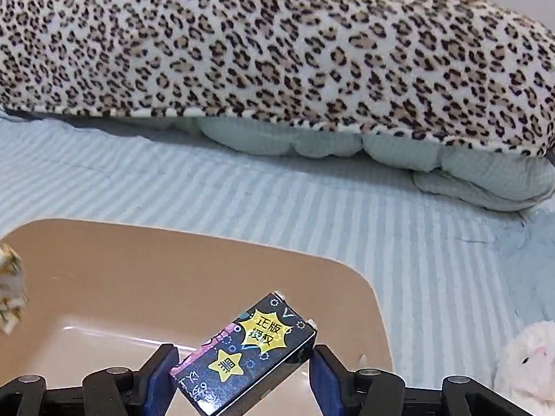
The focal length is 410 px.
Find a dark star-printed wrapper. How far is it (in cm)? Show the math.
Location: (252, 356)
Edge pixels: (192, 404), (300, 316)
Apparent size = √((300 - 192)² + (404 - 316)²) = 139 px
Real size ≈ 4.5 cm
Distance = focal length × real size / apparent size = 410 × 4.5 / 139 = 13.3 cm
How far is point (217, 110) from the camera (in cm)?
63.8
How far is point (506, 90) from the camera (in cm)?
48.7
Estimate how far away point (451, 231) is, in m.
0.557
